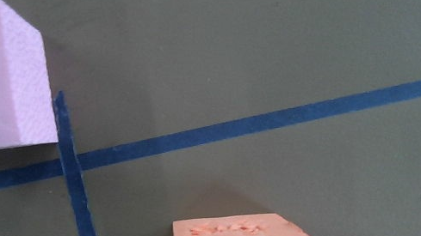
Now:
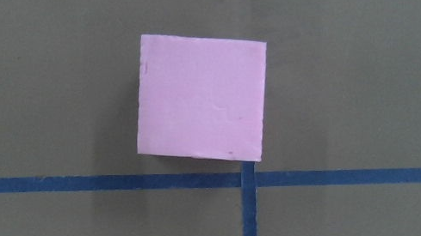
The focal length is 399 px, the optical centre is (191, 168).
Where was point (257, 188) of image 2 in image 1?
[82, 172]
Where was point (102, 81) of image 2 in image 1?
out of view
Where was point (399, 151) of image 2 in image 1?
[235, 101]
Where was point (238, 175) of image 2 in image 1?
[58, 162]
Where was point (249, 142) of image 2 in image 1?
[3, 124]
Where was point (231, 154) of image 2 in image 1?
out of view
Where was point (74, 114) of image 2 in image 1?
out of view
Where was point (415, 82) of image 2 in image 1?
[238, 20]
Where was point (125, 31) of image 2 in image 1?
out of view
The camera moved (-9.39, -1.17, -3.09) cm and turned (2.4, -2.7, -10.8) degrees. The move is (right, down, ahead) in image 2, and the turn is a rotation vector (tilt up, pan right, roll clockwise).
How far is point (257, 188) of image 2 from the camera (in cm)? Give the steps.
Match in image 1: (82, 172)
Lens distortion: small
With the camera's turn undone = (82, 172) rotated by (-2.4, 2.7, 10.8) degrees = (101, 170)
Parallax in x = 101 - 257 = -156 px
Pixels from centre = 101 - 191 = -90 px
Depth = (focal length · move right - pixels from centre · move ahead) / parallax = (399 · (-9.39) - (-90) · (-3.09)) / (-156) = (-3746.61 - 278.1) / (-156) = -4024.71 / (-156) = 25.8 cm
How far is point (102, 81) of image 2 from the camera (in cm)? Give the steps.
Match in image 1: out of view, so can't triangulate
Depth ≈ 25.4 cm
